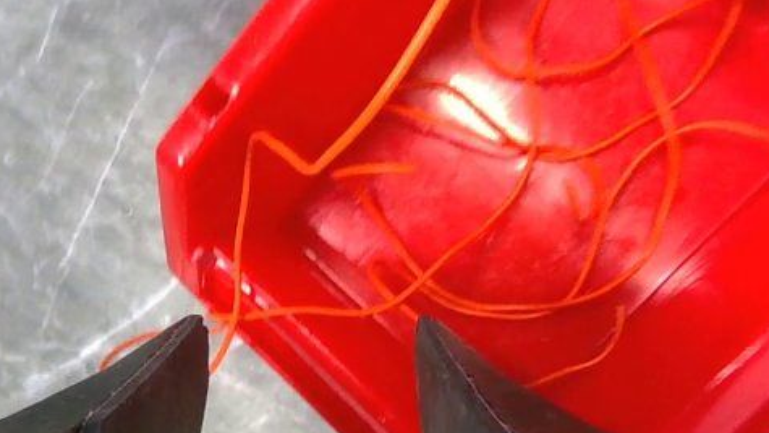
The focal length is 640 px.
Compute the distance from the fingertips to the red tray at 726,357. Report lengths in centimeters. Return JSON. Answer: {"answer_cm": 11.9}
